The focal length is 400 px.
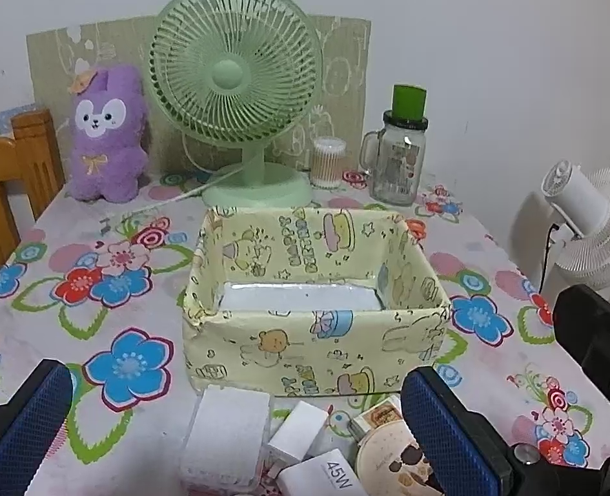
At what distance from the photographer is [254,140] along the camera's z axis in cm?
50.0

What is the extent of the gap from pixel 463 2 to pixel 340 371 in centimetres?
68.3

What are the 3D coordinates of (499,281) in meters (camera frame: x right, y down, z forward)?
(0.262, 0.043, 0.487)

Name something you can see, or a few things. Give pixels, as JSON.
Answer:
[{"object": "empty yellow bin", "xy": [314, 309]}]

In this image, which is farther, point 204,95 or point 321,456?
point 204,95

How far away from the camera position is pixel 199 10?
0.381 m

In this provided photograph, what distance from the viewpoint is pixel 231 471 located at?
23.0cm

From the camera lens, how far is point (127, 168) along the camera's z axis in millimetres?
564

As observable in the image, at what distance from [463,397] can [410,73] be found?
0.562m

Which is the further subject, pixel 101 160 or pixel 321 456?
pixel 101 160

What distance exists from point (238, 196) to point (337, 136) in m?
0.242

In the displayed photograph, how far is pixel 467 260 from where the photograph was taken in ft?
1.707

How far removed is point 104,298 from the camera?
39.6 cm

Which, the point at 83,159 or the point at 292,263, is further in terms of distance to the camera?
the point at 83,159

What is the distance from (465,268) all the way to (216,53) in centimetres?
40.7

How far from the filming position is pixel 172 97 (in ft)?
1.447

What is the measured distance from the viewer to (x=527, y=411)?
0.316m

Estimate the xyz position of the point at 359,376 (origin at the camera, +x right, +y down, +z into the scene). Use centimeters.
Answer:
(4.6, 10.1, 30.5)
